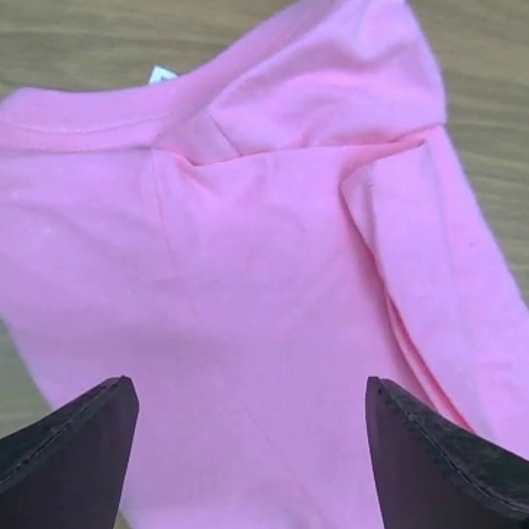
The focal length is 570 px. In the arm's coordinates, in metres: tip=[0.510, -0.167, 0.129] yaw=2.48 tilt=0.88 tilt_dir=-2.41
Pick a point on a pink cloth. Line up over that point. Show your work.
Pink cloth: pixel (247, 235)
Where the gripper would land: (209, 356)
Offset right in the image ≈ 0.018 m
Offset up in the image ≈ 0.055 m
Image right, in the arm's axes = (cos(yaw), sin(yaw)) = (cos(2.48), sin(2.48)) = (-0.789, 0.614)
Image up, in the arm's axes = (-sin(yaw), cos(yaw)) = (-0.614, -0.789)
Move = offset right × image right + offset up × image up = 0.018 × (-0.789, 0.614) + 0.055 × (-0.614, -0.789) = (-0.048, -0.032) m
Goal = tip + move = (0.510, -0.167) + (-0.048, -0.032) = (0.462, -0.199) m
Distance to move = √((-0.048)² + (-0.032)²) = 0.058 m
Lined up to begin with (within 0.02 m)? 0.058 ≥ 0.02, so no
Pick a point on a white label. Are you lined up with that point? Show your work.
White label: pixel (160, 73)
Where the gripper would land: (209, 356)
Offset right in the image ≈ -0.020 m
Offset up in the image ≈ 0.125 m
Image right, in the arm's axes = (cos(yaw), sin(yaw)) = (cos(2.48), sin(2.48)) = (-0.789, 0.614)
Image up, in the arm's axes = (-sin(yaw), cos(yaw)) = (-0.614, -0.789)
Move = offset right × image right + offset up × image up = -0.020 × (-0.789, 0.614) + 0.125 × (-0.614, -0.789) = (-0.061, -0.111) m
Goal = tip + move = (0.510, -0.167) + (-0.061, -0.111) = (0.449, -0.278) m
Distance to move = √((-0.061)² + (-0.111)²) = 0.127 m
Lined up (within 0.02 m)? 0.127 ≥ 0.02, so no
